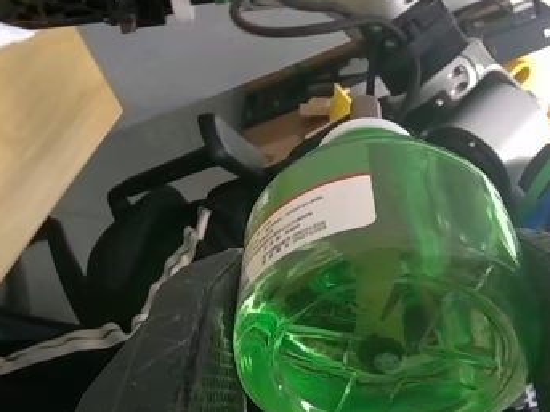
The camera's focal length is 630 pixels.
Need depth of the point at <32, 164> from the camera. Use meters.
0.408
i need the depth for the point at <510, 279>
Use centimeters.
8.0
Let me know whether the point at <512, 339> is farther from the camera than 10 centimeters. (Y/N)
N
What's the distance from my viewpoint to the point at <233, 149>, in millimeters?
962
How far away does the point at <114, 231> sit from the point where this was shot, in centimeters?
98.6
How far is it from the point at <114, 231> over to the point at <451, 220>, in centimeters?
94.3
